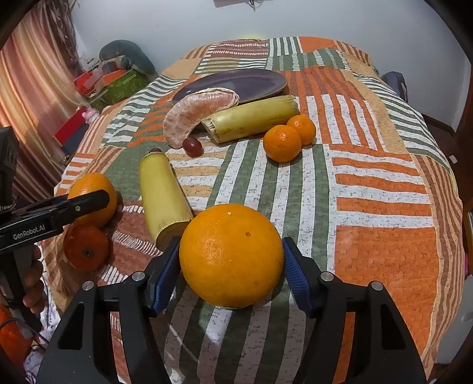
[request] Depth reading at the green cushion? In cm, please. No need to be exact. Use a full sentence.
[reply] From the lens, the green cushion is about 103 cm away.
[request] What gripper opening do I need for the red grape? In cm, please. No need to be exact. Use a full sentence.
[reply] The estimated width of the red grape is 2 cm.
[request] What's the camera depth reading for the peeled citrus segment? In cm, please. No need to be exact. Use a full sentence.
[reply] From the viewpoint of this photo, the peeled citrus segment is 20 cm away.
